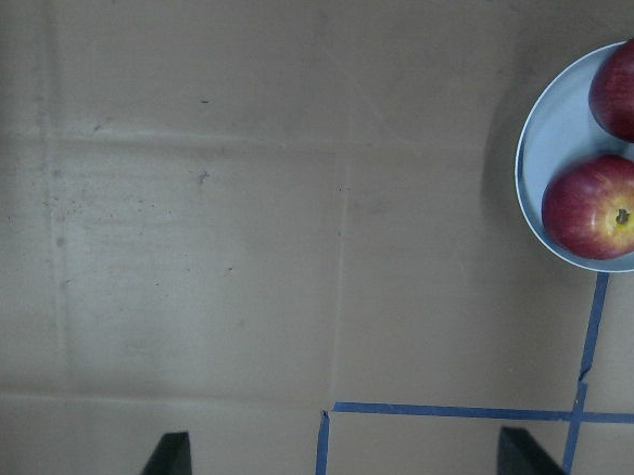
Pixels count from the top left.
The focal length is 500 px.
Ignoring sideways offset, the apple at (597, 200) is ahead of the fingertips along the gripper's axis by 0.209 m.
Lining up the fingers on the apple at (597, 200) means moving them 0.195 m right and 0.081 m up.
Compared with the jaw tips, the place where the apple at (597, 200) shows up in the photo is higher.
